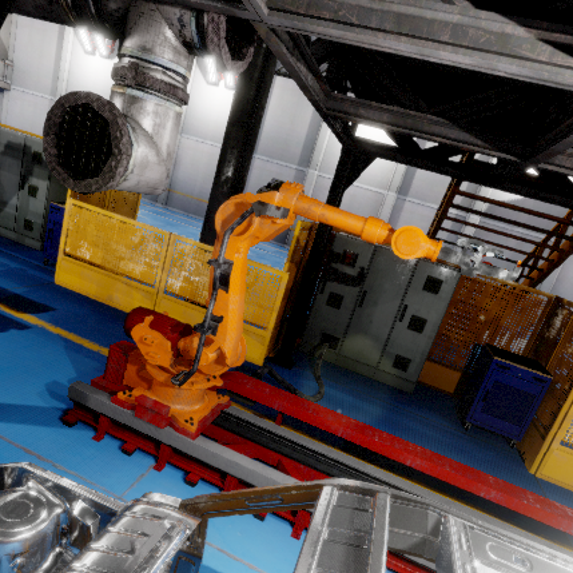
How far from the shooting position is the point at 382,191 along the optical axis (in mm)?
21468

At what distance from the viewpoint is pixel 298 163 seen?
22397 mm

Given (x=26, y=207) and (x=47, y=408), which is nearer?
(x=47, y=408)

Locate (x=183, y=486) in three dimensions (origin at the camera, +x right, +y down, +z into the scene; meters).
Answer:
(-0.88, 1.71, 3.49)

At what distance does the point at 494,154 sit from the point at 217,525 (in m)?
4.00

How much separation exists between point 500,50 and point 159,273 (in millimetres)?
5606

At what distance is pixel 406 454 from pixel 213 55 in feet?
11.8

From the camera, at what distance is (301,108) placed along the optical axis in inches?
869

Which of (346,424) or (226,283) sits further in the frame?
(346,424)

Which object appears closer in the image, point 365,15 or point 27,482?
point 27,482

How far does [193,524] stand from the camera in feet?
4.79

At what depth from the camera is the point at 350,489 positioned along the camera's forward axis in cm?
119

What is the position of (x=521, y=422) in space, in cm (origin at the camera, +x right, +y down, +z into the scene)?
(342, 201, 622)

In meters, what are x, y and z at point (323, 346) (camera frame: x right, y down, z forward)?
(0.61, 1.02, 7.03)

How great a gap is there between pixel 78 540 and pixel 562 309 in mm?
7265

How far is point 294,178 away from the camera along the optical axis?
2253 centimetres

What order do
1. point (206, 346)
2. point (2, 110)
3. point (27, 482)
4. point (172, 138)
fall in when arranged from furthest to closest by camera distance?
point (2, 110), point (206, 346), point (172, 138), point (27, 482)

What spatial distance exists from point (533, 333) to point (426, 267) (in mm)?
2229

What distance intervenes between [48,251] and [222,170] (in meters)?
3.76

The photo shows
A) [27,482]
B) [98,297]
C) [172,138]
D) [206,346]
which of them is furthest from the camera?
[98,297]

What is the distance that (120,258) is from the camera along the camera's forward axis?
6.97 metres

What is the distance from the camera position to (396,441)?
13.5 ft

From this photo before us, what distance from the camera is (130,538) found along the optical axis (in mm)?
1377
